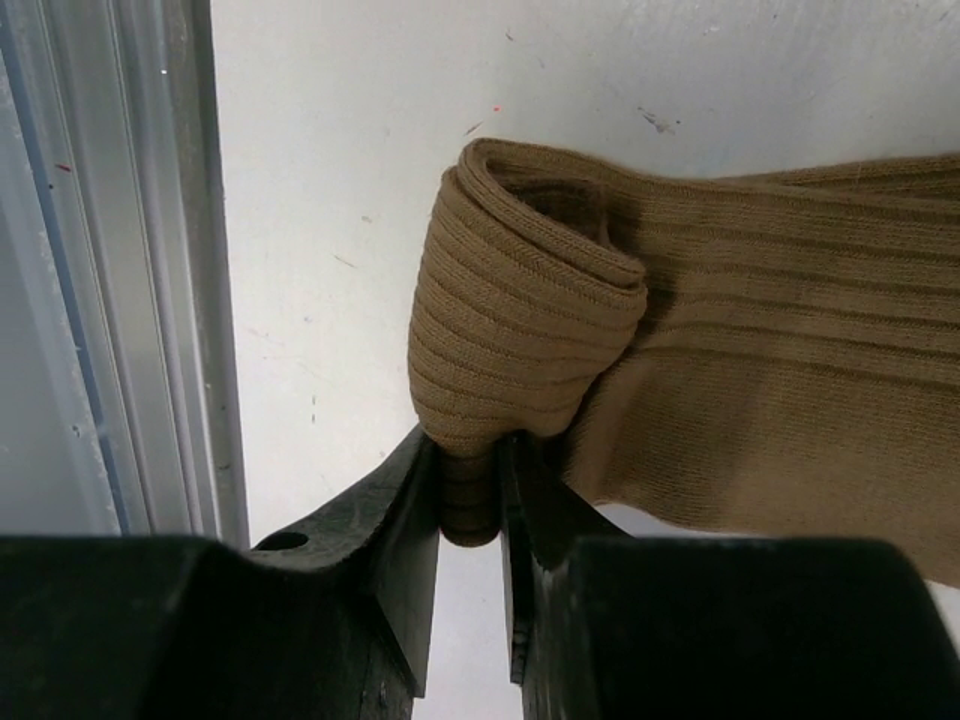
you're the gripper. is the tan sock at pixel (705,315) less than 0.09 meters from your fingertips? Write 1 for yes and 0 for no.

1

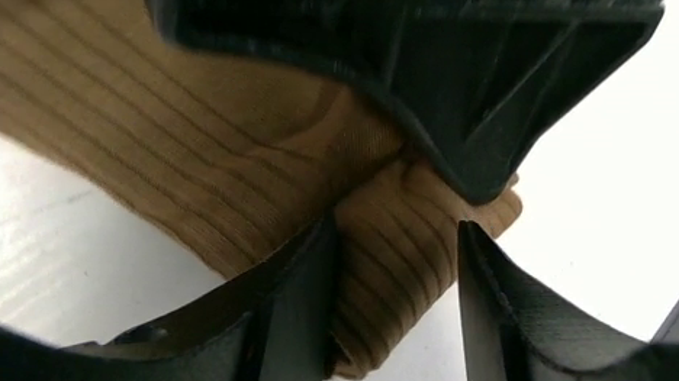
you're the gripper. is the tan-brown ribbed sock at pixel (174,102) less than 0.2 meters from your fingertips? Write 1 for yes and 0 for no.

1

